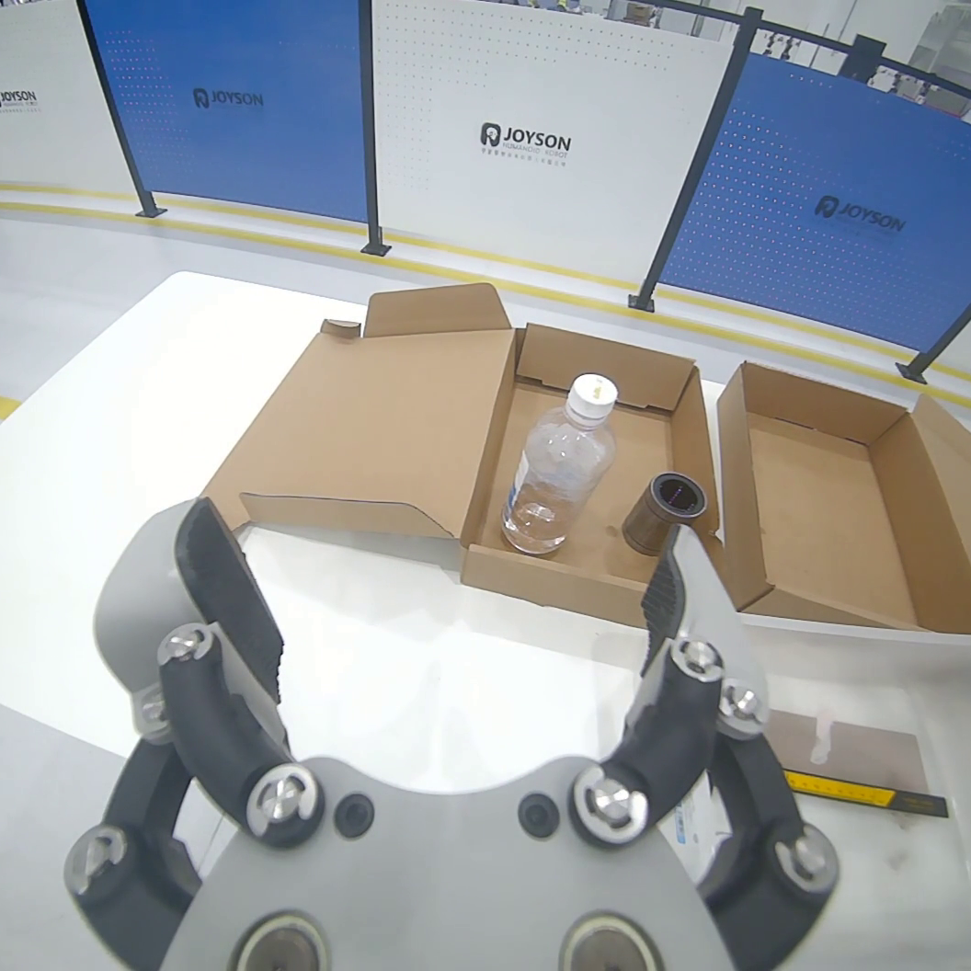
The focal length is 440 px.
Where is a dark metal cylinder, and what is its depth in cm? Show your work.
Position in the image: (666, 510)
Endpoints: (626, 542), (694, 481)
Span in the image = √((694 - 626)² + (542 - 481)²) = 91 px
Actual span ≈ 8.3 cm
Depth = focal length · actual span / span in the image = 440 · 8.3 / 91 = 40.1 cm
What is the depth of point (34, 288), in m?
2.043
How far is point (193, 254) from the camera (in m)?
2.280
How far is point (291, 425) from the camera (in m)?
0.485
